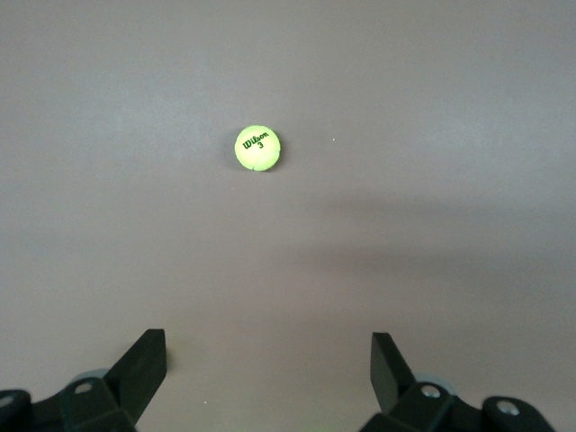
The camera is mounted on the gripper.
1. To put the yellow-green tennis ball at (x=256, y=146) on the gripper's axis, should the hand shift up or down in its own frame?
up
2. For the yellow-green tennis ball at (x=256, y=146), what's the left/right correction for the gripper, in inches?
left: 1.6 in
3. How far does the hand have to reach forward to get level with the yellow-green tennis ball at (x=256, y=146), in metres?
approx. 0.360 m
